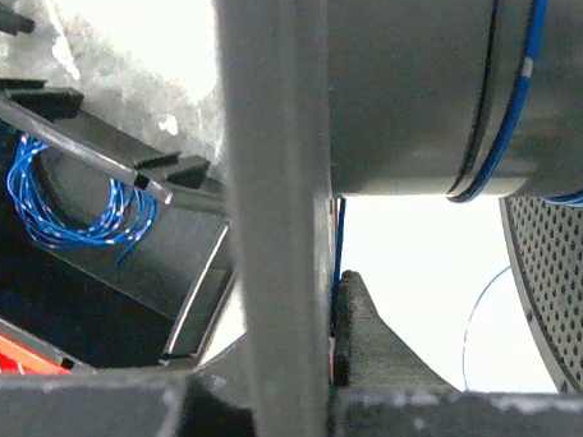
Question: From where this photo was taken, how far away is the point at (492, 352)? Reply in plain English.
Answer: Around 33 cm.

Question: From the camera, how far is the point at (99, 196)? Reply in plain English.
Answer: It's about 37 cm away.

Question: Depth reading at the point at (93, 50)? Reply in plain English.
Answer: Looks like 35 cm.

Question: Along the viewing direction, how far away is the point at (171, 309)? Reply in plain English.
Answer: Approximately 38 cm.

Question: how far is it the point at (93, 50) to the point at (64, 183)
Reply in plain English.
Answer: Around 9 cm, point to point.

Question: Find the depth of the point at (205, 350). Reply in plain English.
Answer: Close to 38 cm.

